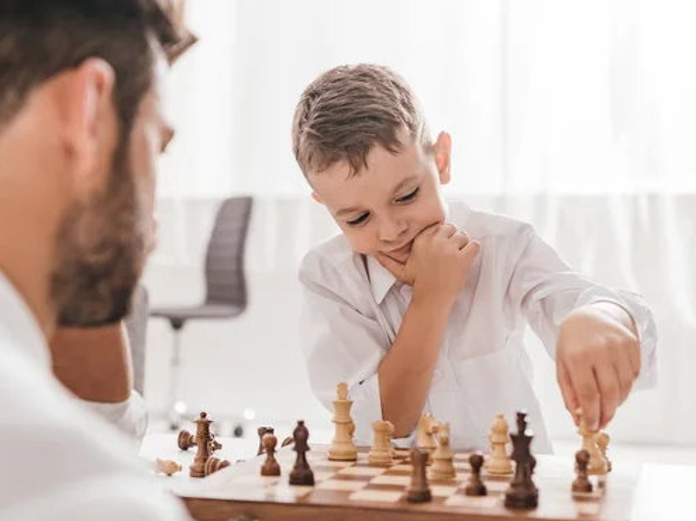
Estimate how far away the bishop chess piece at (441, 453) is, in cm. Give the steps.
Opposite edges: (442, 423), (442, 483)
True span ≈ 7.8 cm
Span in pixels = 483 − 423 = 60 px
Focal length ≈ 1000 px
Depth = focal length × true span / span in pixels = 1000 × 7.8 / 60 = 130.0 cm
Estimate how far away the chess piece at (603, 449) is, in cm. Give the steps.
Opposite edges: (603, 432), (607, 471)
True span ≈ 5.4 cm
Span in pixels = √((607 − 603)² + (471 − 432)²) = 39 px
Depth = focal length × true span / span in pixels = 1000 × 5.4 / 39 = 138.5 cm
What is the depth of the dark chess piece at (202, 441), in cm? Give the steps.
Opposite edges: (205, 412), (196, 478)
True span ≈ 10.2 cm
Span in pixels = √((205 − 196)² + (478 − 412)²) = 67 px
Depth = focal length × true span / span in pixels = 1000 × 10.2 / 67 = 152.2 cm
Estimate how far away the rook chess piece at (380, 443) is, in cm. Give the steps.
Opposite edges: (383, 420), (380, 466)
True span ≈ 6.6 cm
Span in pixels = √((383 − 380)² + (466 − 420)²) = 46 px
Depth = focal length × true span / span in pixels = 1000 × 6.6 / 46 = 143.5 cm
